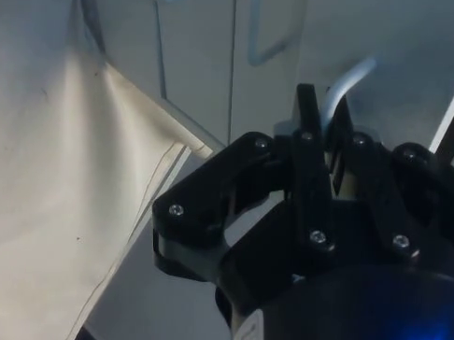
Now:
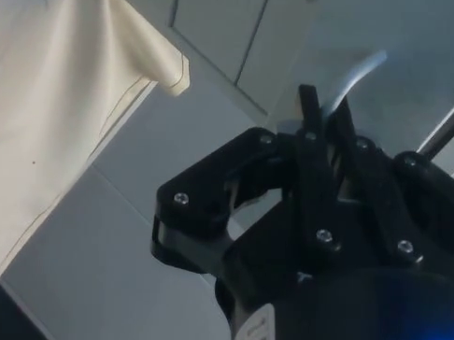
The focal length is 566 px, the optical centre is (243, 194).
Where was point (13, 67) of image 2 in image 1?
[30, 156]
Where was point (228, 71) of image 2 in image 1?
[219, 135]
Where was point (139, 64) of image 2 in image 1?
[167, 131]
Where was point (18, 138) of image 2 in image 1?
[55, 219]
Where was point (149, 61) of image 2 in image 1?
[173, 127]
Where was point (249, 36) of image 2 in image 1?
[228, 101]
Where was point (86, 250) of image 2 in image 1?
[175, 307]
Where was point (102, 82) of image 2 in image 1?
[126, 155]
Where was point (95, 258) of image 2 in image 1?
[184, 314]
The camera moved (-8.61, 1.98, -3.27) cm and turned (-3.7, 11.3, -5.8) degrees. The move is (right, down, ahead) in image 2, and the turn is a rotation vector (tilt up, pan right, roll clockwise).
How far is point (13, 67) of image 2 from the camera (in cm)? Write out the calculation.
Match in image 1: (30, 156)
Lens distortion: small
With the camera's turn undone = (30, 156) rotated by (3.7, -11.3, 5.8) degrees = (-104, 83)
Shift in x = -104 - 13 = -117 px
Pixels from centre = -104 - 243 = -347 px
Depth = (focal length * move right - pixels from centre * move ahead) / shift = (566 * (-8.61) - (-347) * (-3.27)) / (-117) = (-4873.26 - 1134.69) / (-117) = -6007.95 / (-117) = 51.4 cm
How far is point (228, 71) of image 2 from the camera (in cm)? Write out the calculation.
Match in image 1: (219, 135)
Lens distortion: small
With the camera's turn undone = (219, 135) rotated by (3.7, -11.3, 5.8) degrees = (112, 88)
Shift in x = 112 - 228 = -116 px
Pixels from centre = 112 - 243 = -131 px
Depth = (focal length * move right - pixels from centre * move ahead) / shift = (566 * (-8.61) - (-131) * (-3.27)) / (-116) = (-4873.26 - 428.37) / (-116) = -5301.63 / (-116) = 45.7 cm
